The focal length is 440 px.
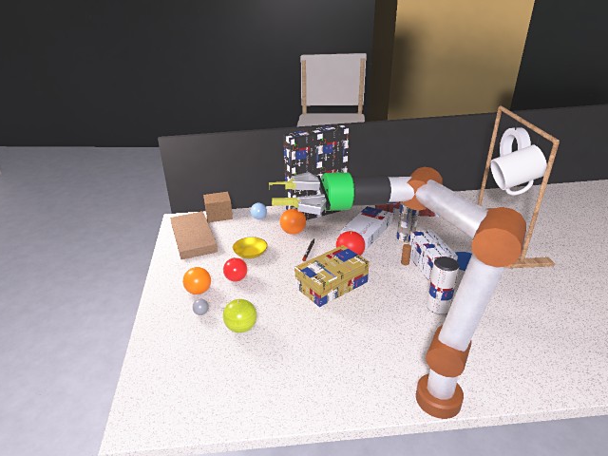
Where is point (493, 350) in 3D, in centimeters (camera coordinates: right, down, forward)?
(39.9, 25.8, 97.4)

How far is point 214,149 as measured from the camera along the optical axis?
63.03 inches

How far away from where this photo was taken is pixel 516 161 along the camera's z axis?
1132 mm

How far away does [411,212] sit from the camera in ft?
4.20

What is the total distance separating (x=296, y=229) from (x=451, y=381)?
0.67 m

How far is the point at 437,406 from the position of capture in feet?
2.67

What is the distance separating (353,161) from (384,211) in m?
0.35

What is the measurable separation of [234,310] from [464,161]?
1.20 m

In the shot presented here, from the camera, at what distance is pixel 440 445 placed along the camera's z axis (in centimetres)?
148.0

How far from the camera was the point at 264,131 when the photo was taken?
159.5 centimetres

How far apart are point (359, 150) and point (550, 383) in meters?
1.02

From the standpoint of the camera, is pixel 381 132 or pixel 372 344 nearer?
pixel 372 344

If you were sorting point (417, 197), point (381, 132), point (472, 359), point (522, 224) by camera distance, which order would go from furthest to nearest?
point (381, 132) → point (472, 359) → point (417, 197) → point (522, 224)

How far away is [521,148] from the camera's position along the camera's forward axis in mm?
1210

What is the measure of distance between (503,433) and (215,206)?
47.58 inches

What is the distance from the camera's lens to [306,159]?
53.03 inches

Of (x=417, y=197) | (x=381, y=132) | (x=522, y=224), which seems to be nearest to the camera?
(x=522, y=224)

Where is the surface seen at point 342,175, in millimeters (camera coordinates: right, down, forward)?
(69, -97, 816)

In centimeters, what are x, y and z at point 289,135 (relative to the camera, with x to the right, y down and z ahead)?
(-4.6, -27.7, 132.4)

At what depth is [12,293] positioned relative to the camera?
2.14 metres

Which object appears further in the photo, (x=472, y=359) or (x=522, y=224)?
(x=472, y=359)

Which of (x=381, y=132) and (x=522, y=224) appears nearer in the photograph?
(x=522, y=224)

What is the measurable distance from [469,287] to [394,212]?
80.1cm
